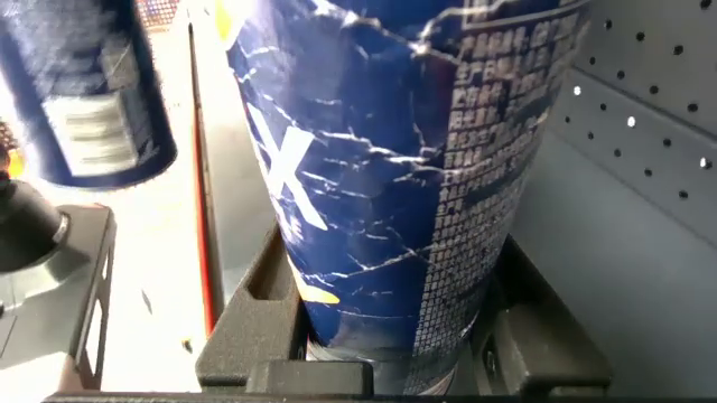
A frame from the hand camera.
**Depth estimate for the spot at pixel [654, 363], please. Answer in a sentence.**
The spot at pixel [654, 363] sits 18.3 centimetres from the camera.

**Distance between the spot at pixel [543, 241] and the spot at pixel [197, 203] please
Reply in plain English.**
Straight-line distance, the spot at pixel [543, 241] to the spot at pixel [197, 203]: 24.0 centimetres.

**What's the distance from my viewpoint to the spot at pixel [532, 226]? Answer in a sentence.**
The camera is separated from the spot at pixel [532, 226] by 25.9 centimetres.

